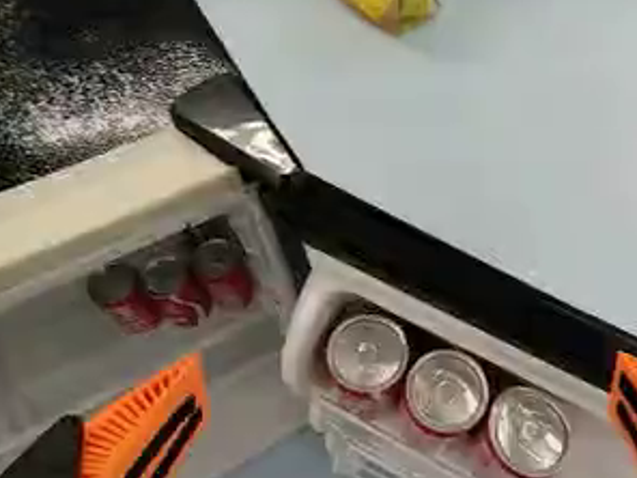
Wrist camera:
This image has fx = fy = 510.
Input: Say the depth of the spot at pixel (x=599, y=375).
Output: 26.7 centimetres
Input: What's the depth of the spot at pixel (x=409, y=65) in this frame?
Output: 148.1 centimetres
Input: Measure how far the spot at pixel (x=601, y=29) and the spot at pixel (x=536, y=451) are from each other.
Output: 162.9 centimetres
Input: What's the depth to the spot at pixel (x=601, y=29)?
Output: 150.7 centimetres
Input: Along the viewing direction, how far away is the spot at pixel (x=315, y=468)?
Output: 96.7 centimetres
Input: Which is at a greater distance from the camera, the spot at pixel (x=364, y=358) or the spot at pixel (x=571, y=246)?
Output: The spot at pixel (x=571, y=246)
